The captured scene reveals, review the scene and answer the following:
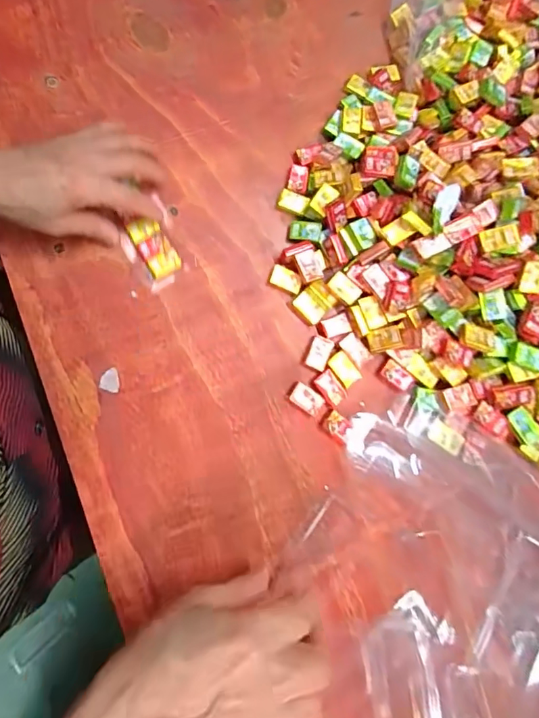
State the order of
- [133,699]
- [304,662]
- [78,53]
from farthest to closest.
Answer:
[78,53] > [304,662] > [133,699]

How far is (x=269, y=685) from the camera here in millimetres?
299

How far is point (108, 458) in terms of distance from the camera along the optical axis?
1.155 feet

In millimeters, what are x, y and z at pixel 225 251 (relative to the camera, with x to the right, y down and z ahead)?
(-39, -94, 376)

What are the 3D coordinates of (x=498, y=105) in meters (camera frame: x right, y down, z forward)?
(0.207, -0.234, 0.409)

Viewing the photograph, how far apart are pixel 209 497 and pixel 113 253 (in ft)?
0.67

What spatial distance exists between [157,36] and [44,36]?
108 mm

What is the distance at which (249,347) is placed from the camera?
37.9 cm

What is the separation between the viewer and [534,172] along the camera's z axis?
385mm

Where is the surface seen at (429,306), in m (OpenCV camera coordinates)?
(0.123, -0.047, 0.385)

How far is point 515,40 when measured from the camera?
16.28 inches

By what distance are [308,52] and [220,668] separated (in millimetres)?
482

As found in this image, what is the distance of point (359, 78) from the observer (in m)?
0.40

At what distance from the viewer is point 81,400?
1.144 feet

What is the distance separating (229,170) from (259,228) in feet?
0.20

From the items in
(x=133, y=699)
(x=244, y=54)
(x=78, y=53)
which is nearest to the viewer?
(x=133, y=699)

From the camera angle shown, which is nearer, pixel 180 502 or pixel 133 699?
pixel 133 699

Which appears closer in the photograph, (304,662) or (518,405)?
(304,662)

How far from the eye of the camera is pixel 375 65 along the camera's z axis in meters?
0.42

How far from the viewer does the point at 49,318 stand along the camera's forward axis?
344mm

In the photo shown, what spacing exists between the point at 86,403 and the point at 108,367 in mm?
32

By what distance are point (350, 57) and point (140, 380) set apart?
37.0cm

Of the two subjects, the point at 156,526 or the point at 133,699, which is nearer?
the point at 133,699
